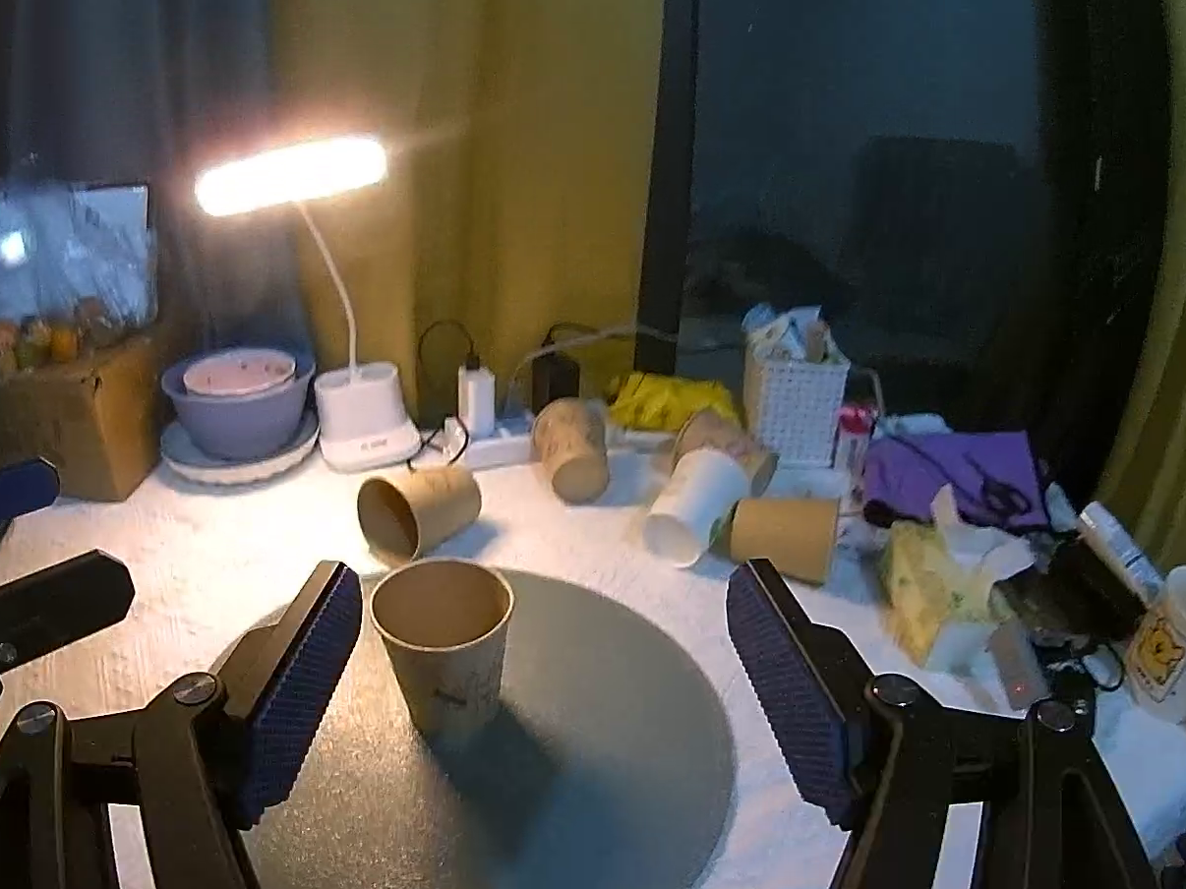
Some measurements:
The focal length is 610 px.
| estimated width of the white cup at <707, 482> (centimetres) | 5.5 |
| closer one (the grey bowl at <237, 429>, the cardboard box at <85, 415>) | cardboard box |
